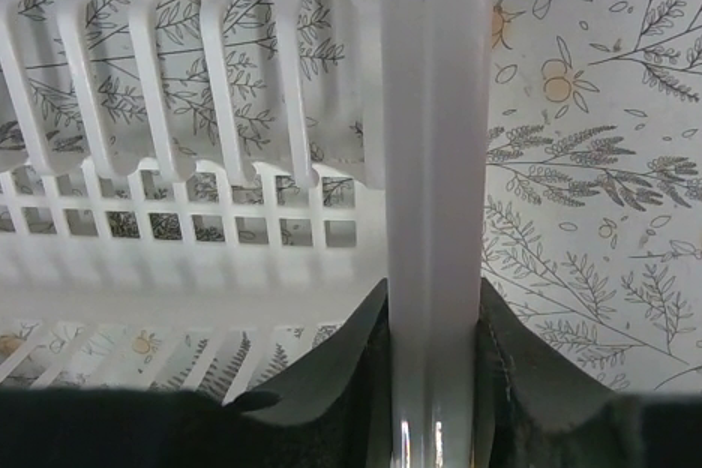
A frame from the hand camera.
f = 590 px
Query: Is the floral cloth at (671, 147) on the left or right of the gripper as seen in the photo?
Result: Right.
Query: How far ahead of the fingertips, in the direction they point, is the floral cloth at (671, 147)?
Result: 0.096 metres.
